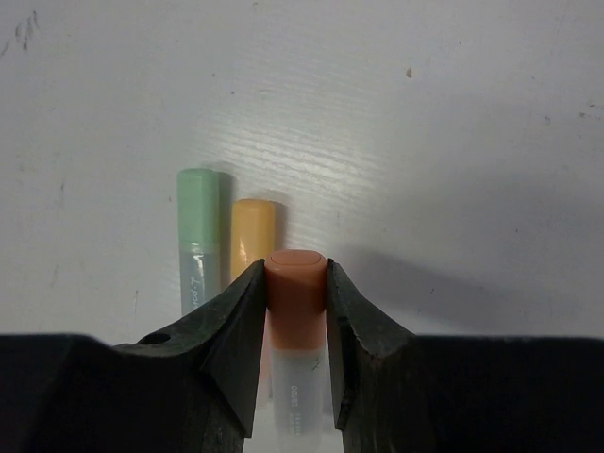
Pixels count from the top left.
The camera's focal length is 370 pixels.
Sliding the orange cap at x=296, y=273 over to the green pen at x=198, y=183 would move it in the image in this vertical direction: up.
the depth move for the green pen at x=198, y=183 to reach the orange cap at x=296, y=273, relative to the camera, is closer
Increasing the gripper's distance from the green pen at x=198, y=183 requires a lateral move to the right.
The side of the image the green pen at x=198, y=183 must move toward to reach the orange cap at x=296, y=273 is the right.
